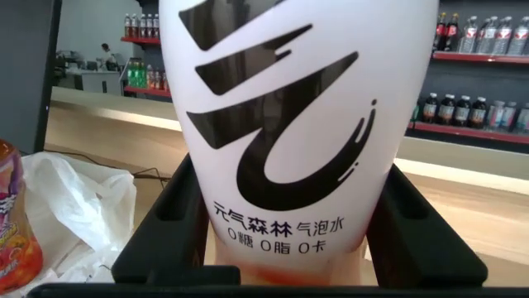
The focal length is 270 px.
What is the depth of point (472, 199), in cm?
43.2
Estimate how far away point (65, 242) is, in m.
0.39
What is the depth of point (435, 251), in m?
0.07
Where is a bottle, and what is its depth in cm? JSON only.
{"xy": [431, 103], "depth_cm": 166.7}
